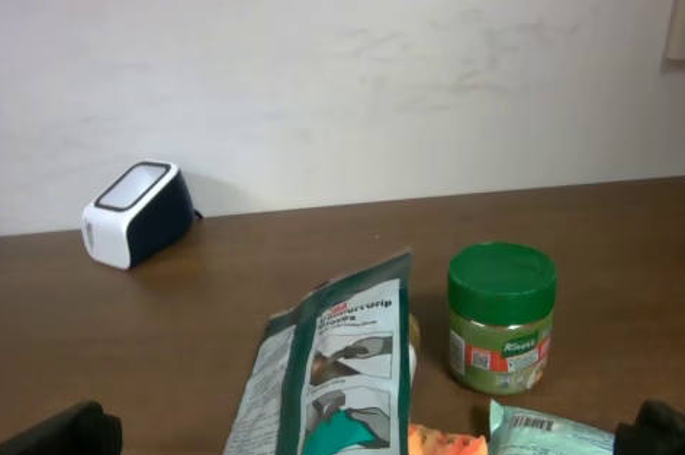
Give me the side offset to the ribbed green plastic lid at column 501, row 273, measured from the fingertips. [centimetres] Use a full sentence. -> Seen from the wrist camera, the ribbed green plastic lid at column 501, row 273 is offset from the fingertips by 9.7 cm right.
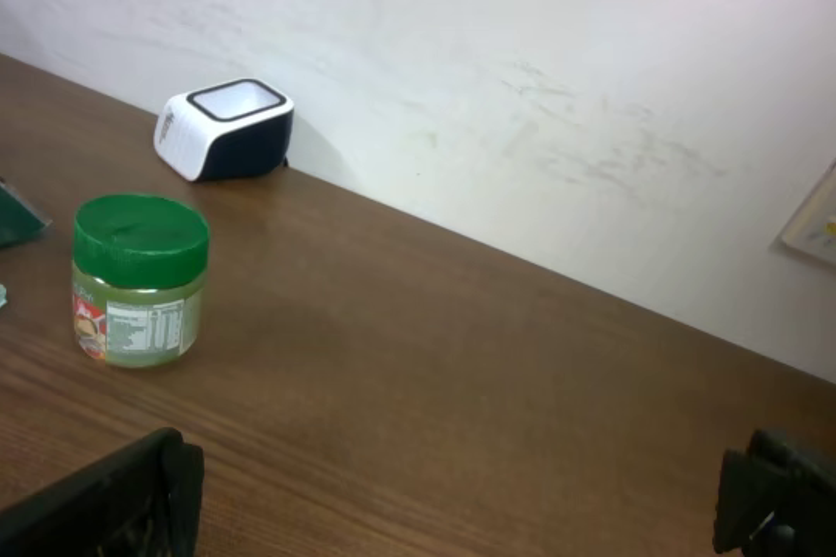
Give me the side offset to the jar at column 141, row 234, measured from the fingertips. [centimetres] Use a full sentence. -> Seen from the wrist camera, the jar at column 141, row 234 is offset from the fingertips by 15.8 cm left.
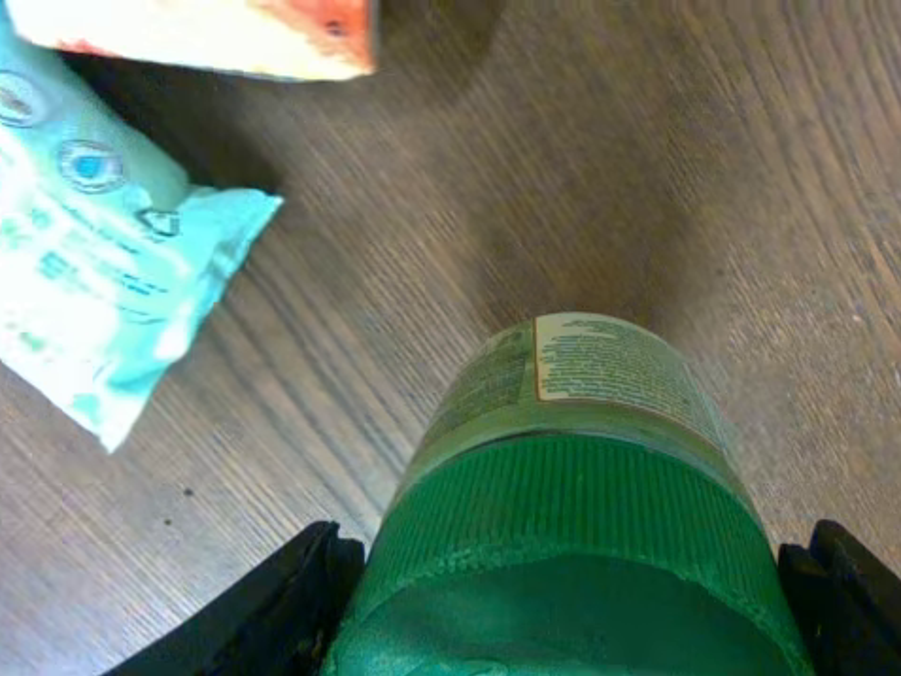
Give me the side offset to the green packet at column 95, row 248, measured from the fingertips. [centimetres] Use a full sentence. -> Seen from the wrist camera, the green packet at column 95, row 248 is offset from the fingertips by 10.1 cm left.
